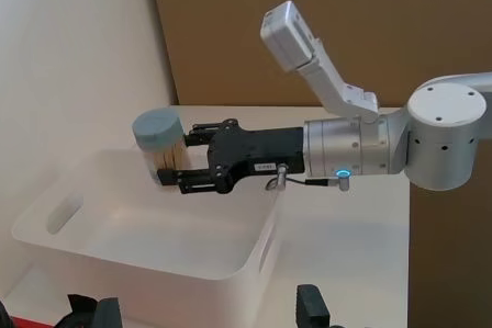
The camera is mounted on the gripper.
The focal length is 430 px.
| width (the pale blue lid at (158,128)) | 5.0 cm |
